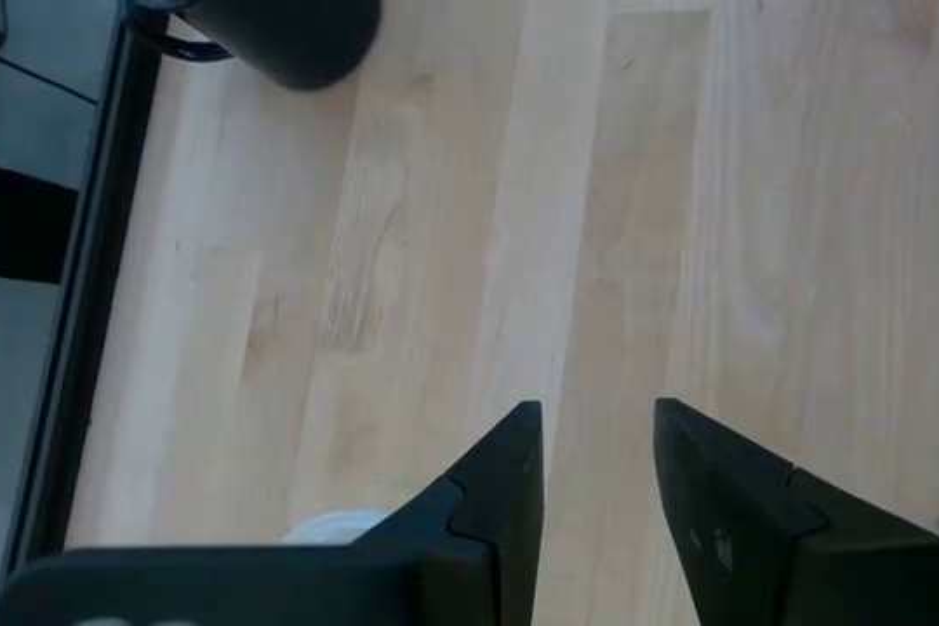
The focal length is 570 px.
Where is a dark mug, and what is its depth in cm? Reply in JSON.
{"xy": [303, 40], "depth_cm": 28.8}
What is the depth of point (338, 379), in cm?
29.9
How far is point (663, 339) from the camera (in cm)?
25.2
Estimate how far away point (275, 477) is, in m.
0.30
